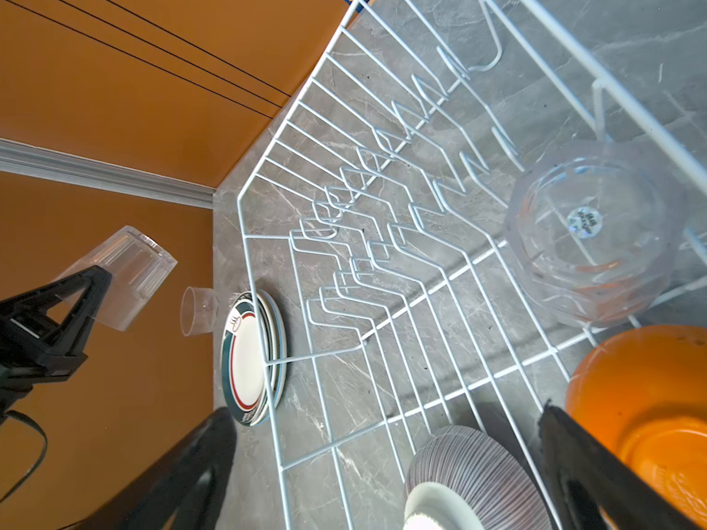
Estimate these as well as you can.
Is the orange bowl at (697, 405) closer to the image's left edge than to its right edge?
no
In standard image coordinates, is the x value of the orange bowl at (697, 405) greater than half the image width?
yes
